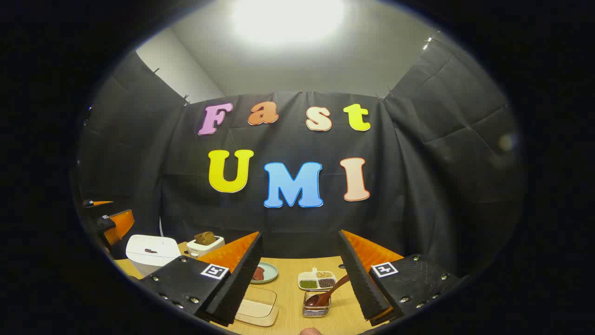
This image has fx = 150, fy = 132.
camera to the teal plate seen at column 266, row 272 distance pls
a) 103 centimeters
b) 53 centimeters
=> b
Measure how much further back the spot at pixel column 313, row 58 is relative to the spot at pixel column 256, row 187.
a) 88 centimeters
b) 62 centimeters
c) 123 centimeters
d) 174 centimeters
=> a
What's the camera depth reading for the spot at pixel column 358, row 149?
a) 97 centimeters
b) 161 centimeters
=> a
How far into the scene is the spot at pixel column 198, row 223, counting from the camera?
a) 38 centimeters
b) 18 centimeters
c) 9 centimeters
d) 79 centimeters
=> d
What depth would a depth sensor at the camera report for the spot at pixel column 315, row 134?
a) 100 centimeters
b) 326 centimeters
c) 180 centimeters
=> a
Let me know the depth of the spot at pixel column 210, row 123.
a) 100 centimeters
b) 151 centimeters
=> a
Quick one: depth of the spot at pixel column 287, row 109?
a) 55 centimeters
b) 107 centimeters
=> b
